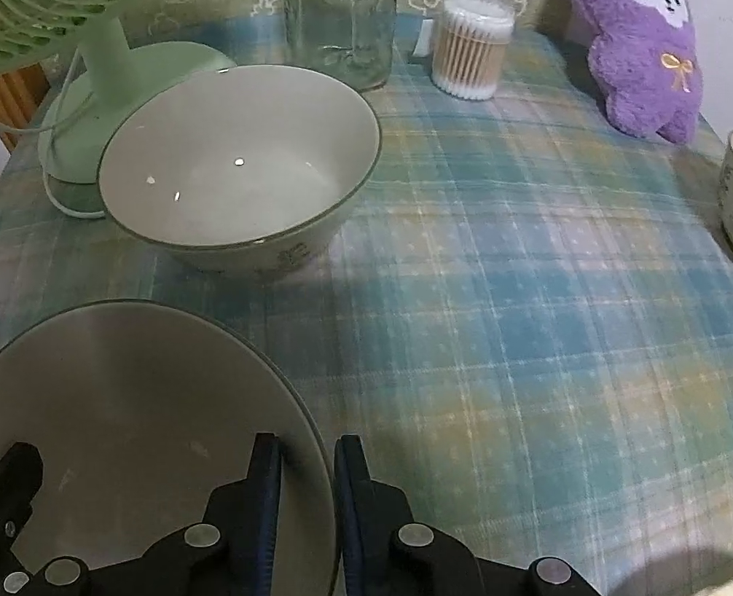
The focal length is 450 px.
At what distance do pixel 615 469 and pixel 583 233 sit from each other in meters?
0.145

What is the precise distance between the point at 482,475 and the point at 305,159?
176 mm

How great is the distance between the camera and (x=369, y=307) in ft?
0.726

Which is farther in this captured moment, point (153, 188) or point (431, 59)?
point (431, 59)

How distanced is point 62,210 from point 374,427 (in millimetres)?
235

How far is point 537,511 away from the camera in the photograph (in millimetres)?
175

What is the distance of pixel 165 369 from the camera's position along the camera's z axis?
0.427 ft

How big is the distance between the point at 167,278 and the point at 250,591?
0.192 metres

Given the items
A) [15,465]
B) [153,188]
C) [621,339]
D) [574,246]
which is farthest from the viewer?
[574,246]

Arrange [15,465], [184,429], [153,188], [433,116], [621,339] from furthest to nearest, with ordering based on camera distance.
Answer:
[433,116] → [621,339] → [153,188] → [184,429] → [15,465]

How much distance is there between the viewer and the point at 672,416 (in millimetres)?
202

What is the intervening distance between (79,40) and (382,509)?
0.835ft

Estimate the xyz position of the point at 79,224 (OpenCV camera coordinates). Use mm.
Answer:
(-178, -51, 239)

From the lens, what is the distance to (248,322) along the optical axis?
212mm

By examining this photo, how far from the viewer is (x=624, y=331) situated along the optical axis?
8.95 inches

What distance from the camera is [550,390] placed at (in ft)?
0.675

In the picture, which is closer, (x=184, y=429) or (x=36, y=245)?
(x=184, y=429)

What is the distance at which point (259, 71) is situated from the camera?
0.212 m

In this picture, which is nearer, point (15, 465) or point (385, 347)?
point (15, 465)

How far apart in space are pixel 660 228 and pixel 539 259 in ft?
0.404

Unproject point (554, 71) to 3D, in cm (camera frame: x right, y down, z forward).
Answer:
(18.9, -22.1, 37.3)

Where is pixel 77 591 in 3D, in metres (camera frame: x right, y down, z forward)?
(-0.046, 0.048, 0.050)

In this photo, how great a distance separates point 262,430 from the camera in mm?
120
